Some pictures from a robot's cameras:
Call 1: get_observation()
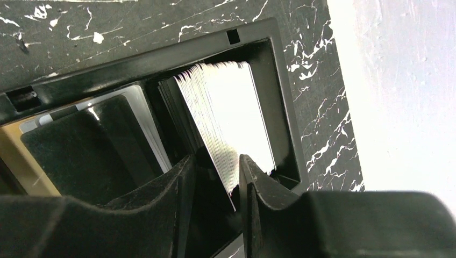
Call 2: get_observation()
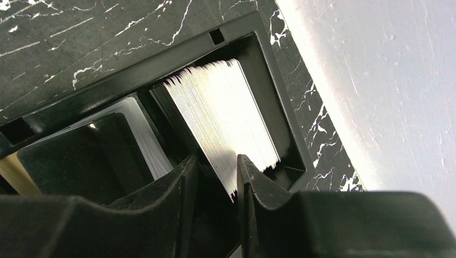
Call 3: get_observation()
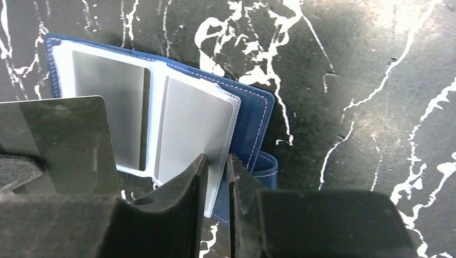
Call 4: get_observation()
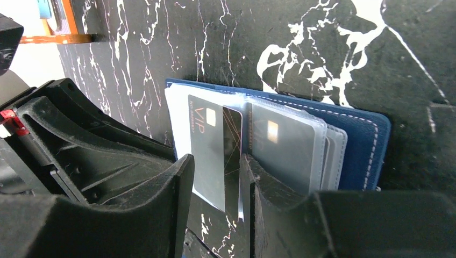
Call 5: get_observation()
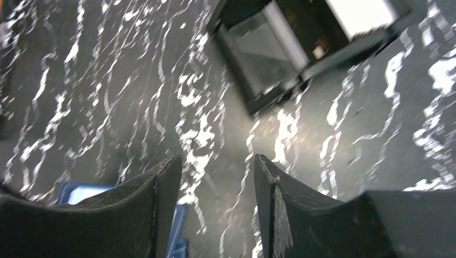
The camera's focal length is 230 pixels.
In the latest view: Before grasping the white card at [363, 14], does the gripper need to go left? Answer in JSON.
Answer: {"answer": false}
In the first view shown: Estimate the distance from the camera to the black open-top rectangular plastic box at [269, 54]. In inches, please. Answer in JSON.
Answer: {"answer_in": 6.9}
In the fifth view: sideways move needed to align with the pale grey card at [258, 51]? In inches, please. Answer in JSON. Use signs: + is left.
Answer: {"left_in": -1.8}
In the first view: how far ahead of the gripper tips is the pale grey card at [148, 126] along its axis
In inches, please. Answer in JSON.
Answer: {"answer_in": 1.0}
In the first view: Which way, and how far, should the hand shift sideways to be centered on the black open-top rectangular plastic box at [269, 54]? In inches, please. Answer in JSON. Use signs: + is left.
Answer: {"left_in": -1.6}
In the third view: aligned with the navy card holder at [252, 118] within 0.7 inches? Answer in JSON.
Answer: {"answer": false}
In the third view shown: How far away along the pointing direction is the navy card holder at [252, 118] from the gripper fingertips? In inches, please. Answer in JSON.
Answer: {"answer_in": 0.5}
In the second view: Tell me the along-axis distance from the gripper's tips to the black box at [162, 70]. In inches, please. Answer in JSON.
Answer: {"answer_in": 1.4}
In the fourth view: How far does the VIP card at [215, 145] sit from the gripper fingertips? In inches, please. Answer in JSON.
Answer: {"answer_in": 0.7}
